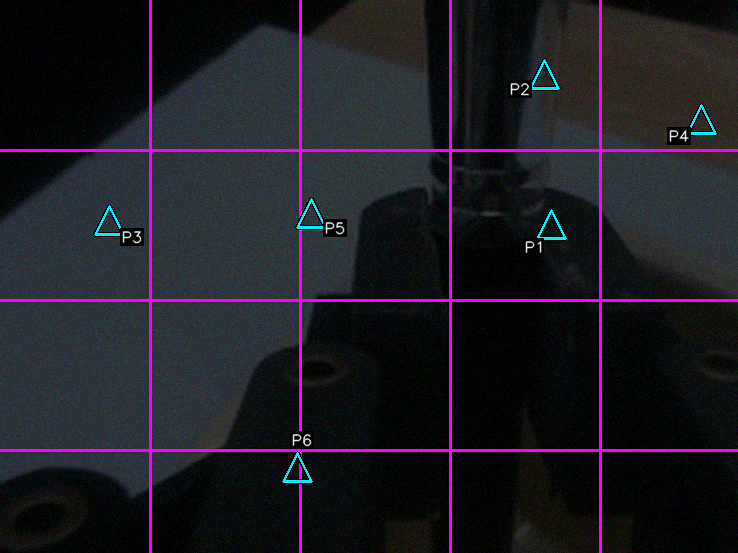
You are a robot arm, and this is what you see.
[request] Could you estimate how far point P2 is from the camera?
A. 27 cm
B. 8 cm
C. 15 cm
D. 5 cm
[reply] B.
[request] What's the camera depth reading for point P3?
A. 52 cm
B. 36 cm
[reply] B.
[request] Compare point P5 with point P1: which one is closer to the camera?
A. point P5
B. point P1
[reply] B.
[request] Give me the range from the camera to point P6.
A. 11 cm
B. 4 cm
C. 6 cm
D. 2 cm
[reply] C.
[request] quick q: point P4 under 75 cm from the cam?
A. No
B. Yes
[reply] B.
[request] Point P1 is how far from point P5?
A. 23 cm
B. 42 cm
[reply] A.
